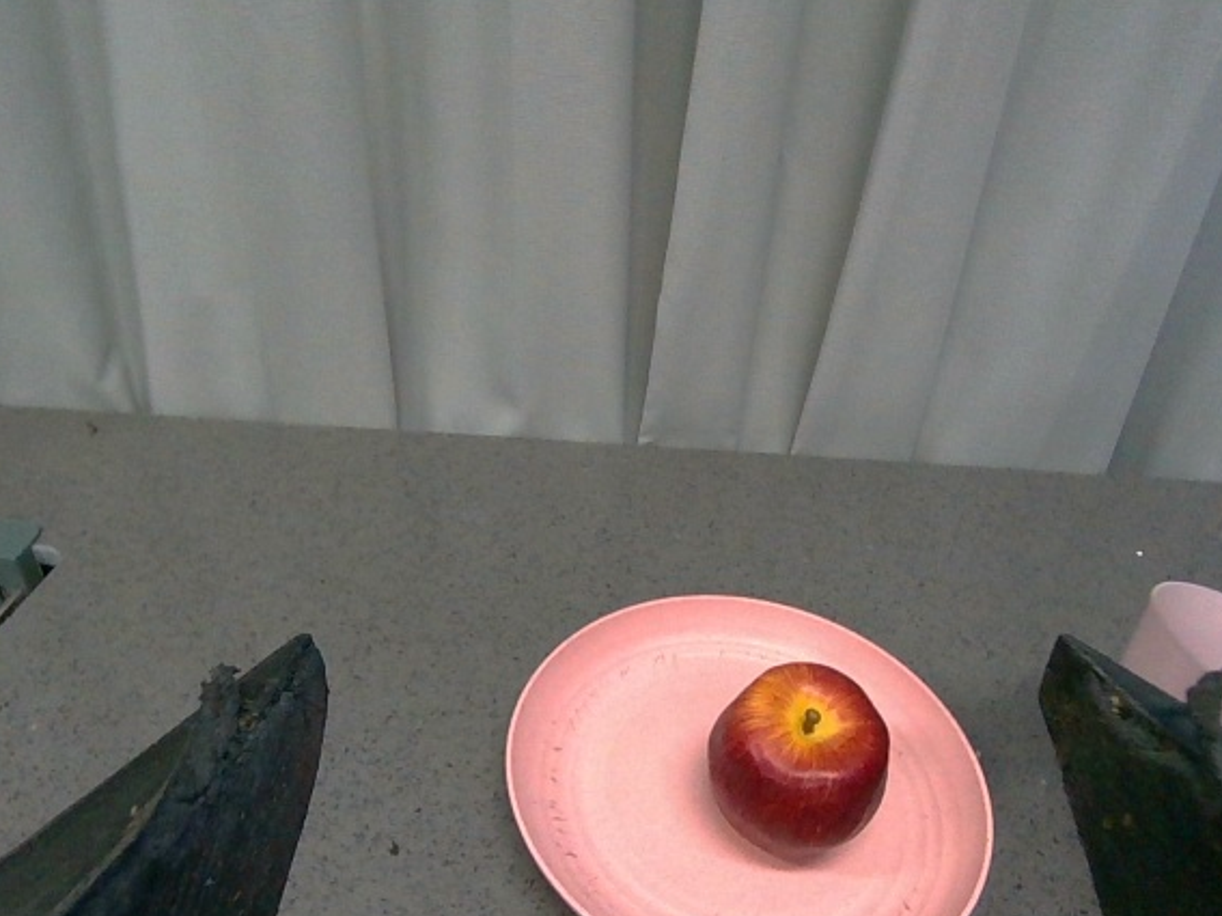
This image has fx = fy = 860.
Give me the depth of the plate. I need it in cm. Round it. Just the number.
40
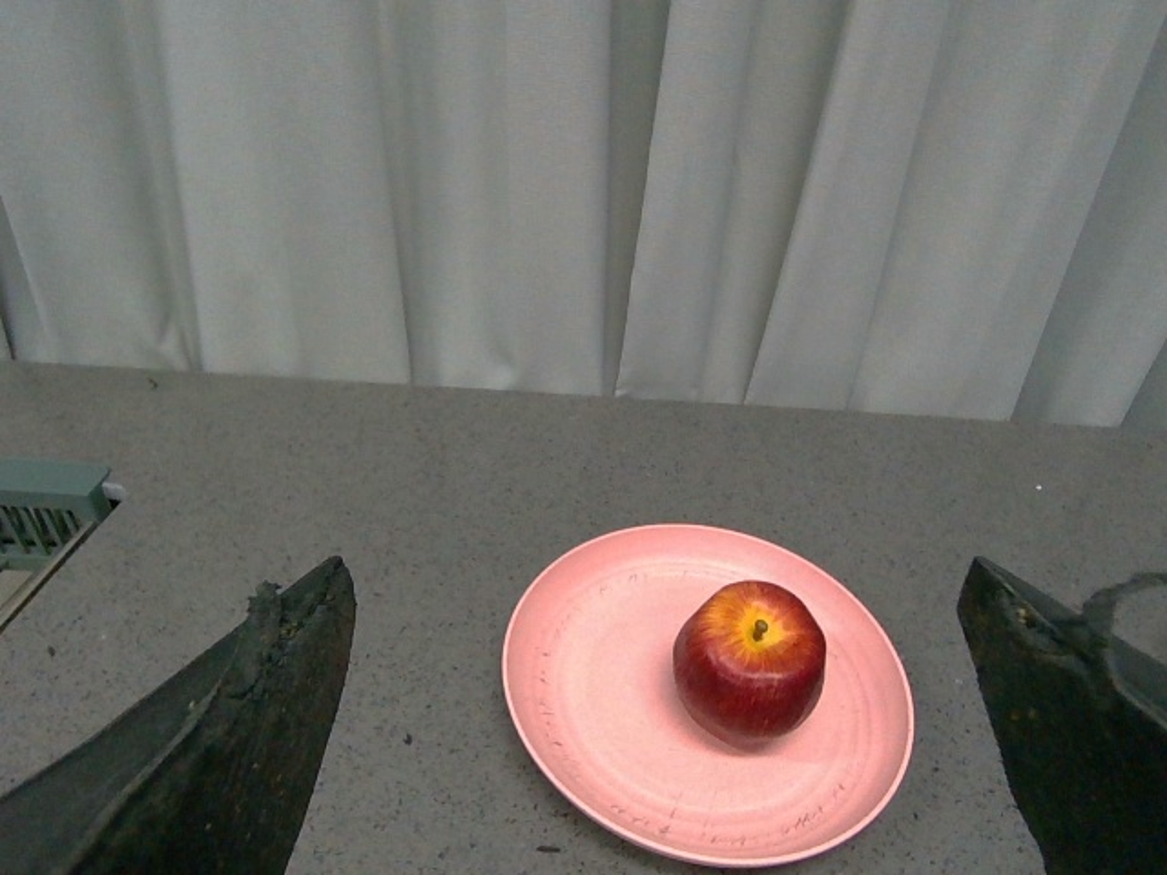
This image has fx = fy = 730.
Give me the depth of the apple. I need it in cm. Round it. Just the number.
36
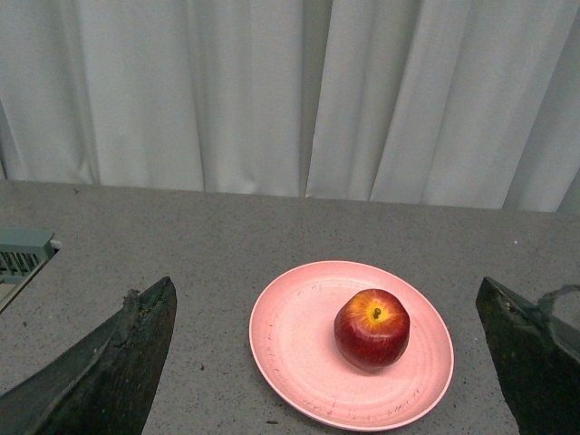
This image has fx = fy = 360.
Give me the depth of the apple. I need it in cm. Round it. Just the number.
36
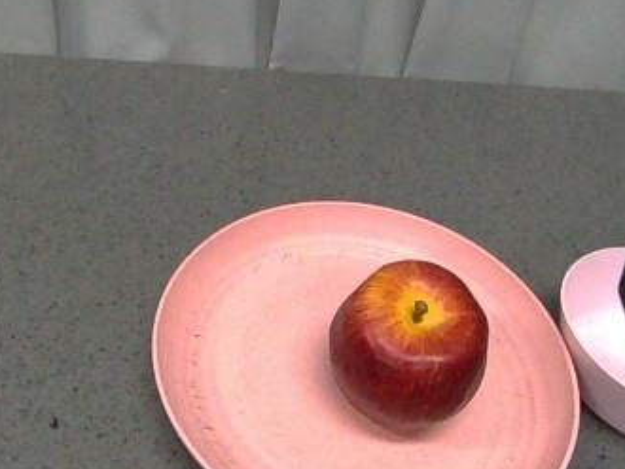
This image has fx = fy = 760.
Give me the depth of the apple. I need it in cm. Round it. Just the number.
36
